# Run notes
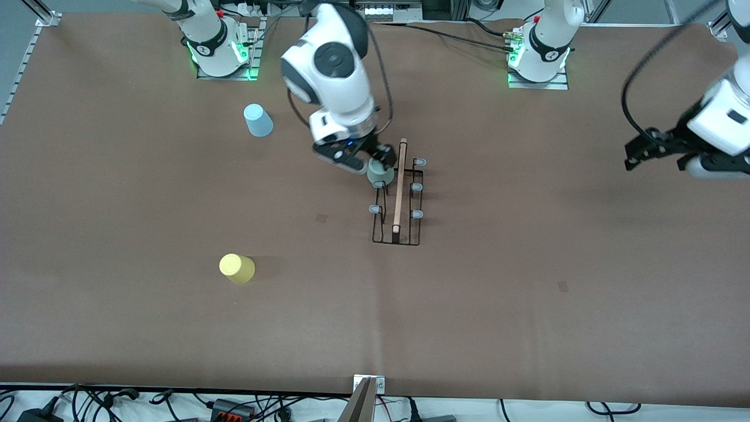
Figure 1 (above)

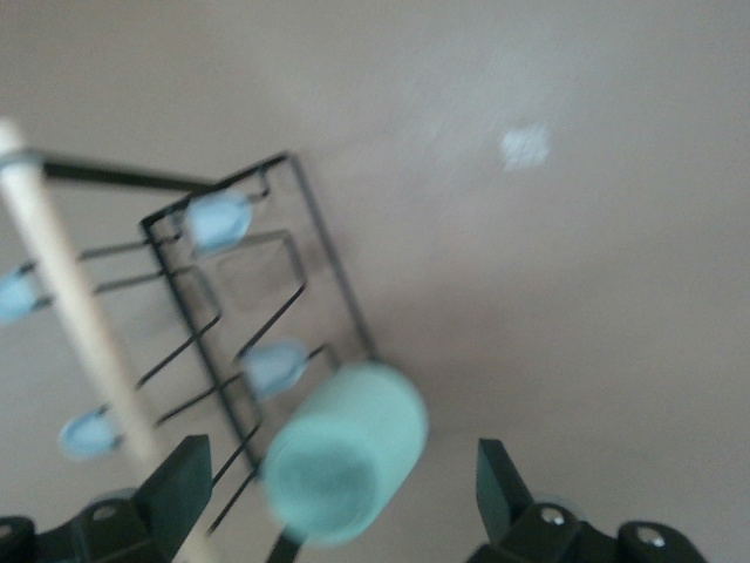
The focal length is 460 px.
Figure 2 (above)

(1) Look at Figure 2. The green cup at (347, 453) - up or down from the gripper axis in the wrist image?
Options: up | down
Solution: down
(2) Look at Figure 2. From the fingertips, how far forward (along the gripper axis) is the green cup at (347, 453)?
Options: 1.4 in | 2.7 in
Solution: 2.7 in
